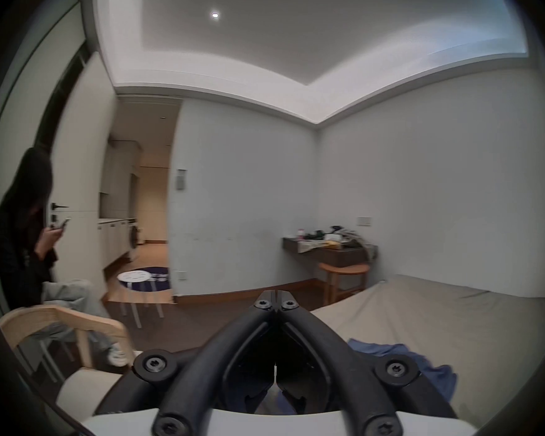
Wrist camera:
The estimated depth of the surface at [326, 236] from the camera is 5 feet.
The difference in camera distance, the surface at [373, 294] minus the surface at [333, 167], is -4 feet.
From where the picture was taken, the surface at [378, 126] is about 5 feet away.
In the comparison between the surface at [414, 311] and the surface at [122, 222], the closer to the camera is the surface at [414, 311].
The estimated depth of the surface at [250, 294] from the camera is 7 feet.
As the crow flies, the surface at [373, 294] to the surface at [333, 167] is 6 feet.
